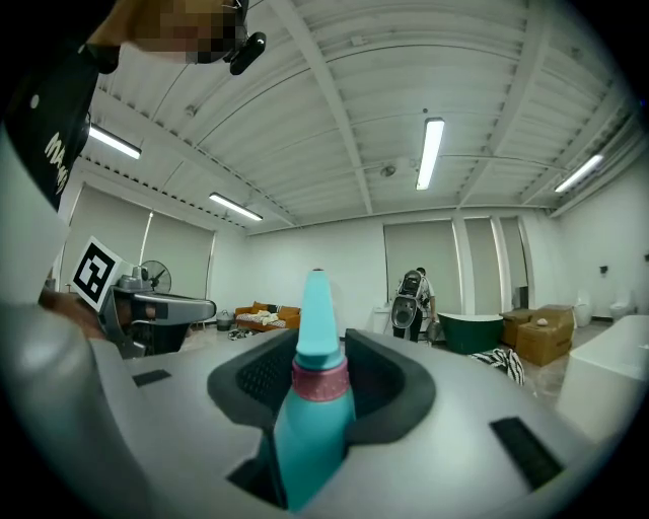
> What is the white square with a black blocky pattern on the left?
It is a printed visual marker, like the tags cameras use for tracking.
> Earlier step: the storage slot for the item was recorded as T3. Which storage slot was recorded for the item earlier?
The recorded storage slot was T3.
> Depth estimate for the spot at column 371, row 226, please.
Maybe 3.3 m.
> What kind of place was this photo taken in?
It was taken in a large white room with a beamed ceiling and tall windows with shades.
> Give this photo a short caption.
Gripper holding a bottle indoors
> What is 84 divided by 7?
12
